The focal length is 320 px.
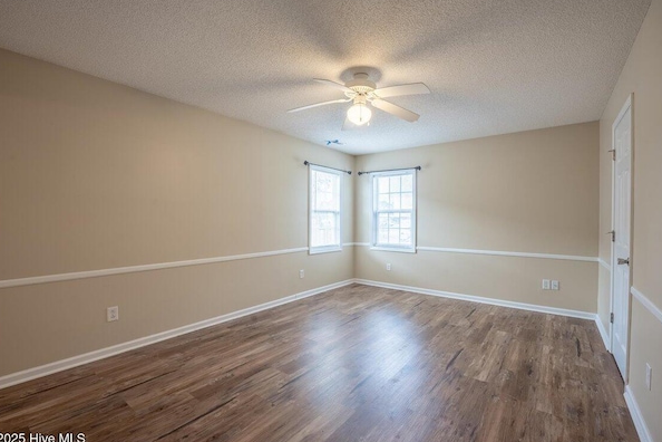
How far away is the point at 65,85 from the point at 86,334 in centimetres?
211

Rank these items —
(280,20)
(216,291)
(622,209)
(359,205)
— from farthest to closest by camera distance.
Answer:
(359,205), (216,291), (622,209), (280,20)

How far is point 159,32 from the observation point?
216cm

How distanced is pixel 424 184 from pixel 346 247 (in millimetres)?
1796

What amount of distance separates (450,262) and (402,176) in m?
1.67

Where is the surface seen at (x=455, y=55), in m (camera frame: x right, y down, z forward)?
(0.93, -1.24, 2.35)

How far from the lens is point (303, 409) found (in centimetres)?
211

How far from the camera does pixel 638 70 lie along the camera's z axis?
205 centimetres

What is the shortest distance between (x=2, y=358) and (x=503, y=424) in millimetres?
3532

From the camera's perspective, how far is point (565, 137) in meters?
4.03

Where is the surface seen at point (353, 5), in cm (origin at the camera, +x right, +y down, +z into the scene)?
(13, -124, 182)

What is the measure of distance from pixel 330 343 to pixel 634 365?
7.69 ft

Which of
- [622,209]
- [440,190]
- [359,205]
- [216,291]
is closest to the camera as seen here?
[622,209]

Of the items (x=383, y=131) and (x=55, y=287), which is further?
(x=383, y=131)

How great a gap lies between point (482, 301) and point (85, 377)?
15.4 feet

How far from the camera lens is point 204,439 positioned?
6.04 feet

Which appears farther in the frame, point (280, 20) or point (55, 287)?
point (55, 287)

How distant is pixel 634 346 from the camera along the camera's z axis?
80.6 inches

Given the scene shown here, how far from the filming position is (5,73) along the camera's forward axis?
7.94 feet

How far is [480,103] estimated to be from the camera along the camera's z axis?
3.30 meters

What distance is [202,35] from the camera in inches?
85.7

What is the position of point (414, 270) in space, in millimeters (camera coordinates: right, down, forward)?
(1418, 846, 5350)
